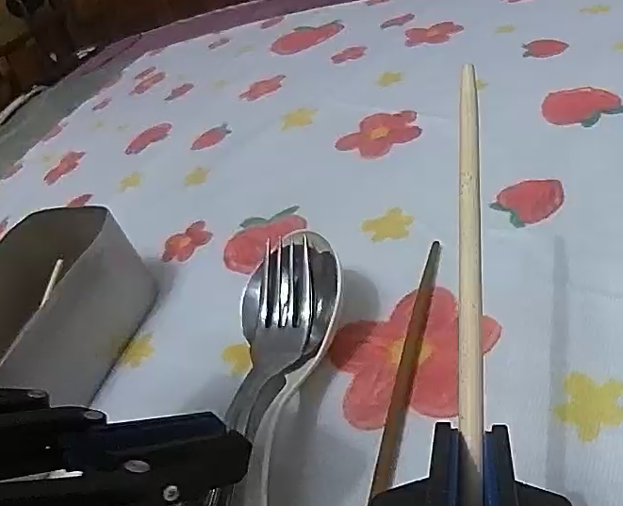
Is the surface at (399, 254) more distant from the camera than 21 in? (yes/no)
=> no
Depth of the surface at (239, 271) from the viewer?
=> 12.1 in
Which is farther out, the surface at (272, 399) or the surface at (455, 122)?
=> the surface at (455, 122)
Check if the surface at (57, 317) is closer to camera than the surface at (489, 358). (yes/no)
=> no
